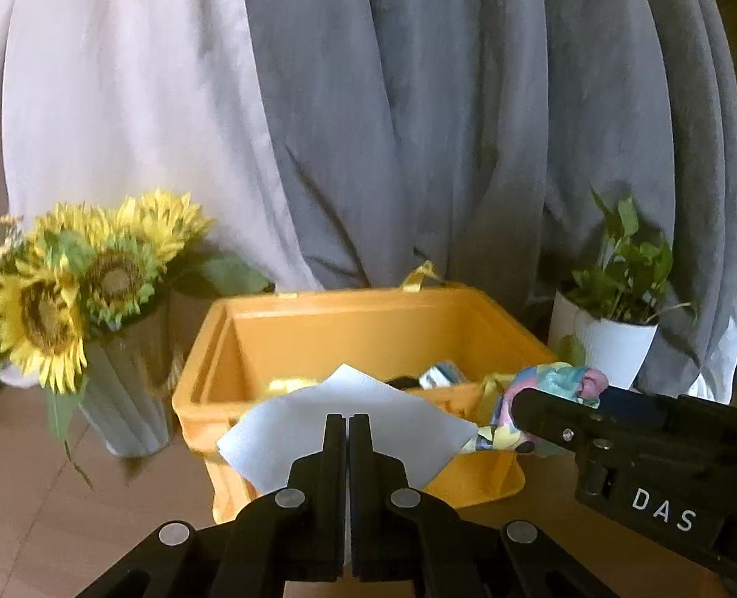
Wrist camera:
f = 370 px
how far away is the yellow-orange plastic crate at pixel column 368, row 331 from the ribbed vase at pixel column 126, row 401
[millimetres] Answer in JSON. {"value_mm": 258}
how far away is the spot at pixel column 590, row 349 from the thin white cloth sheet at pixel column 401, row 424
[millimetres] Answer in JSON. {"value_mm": 302}
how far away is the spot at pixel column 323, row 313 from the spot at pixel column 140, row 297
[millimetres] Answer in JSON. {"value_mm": 192}
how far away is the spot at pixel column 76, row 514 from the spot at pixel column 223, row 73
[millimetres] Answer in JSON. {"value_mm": 498}
